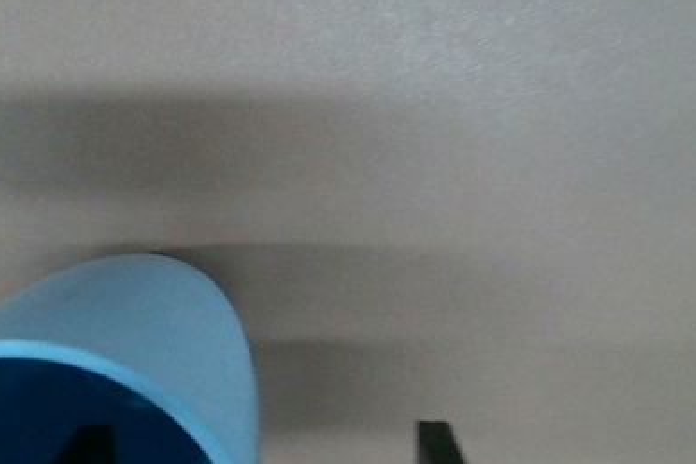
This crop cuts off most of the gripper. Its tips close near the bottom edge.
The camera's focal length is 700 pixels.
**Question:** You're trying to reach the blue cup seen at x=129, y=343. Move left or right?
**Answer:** Left

